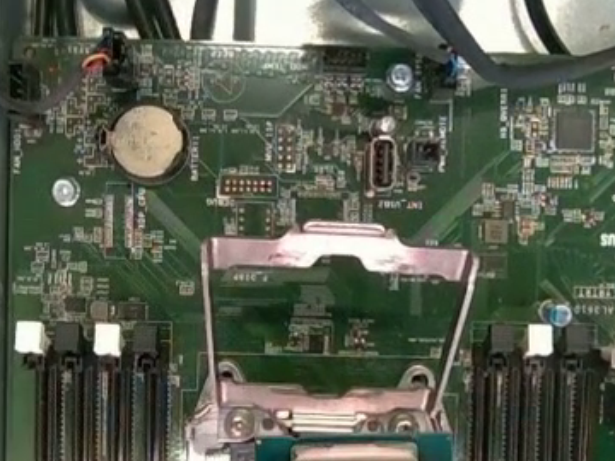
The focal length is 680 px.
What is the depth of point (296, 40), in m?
0.207
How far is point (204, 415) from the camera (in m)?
0.192
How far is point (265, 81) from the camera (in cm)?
19.4
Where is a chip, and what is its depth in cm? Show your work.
Location: (574, 123)
Endpoints: (574, 108), (574, 151)
Span in the image = 151 - 108 = 43 px
Real span ≈ 1.2 cm
Depth = focal length * real span / span in the image = 680 * 1.2 / 43 = 19.0 cm
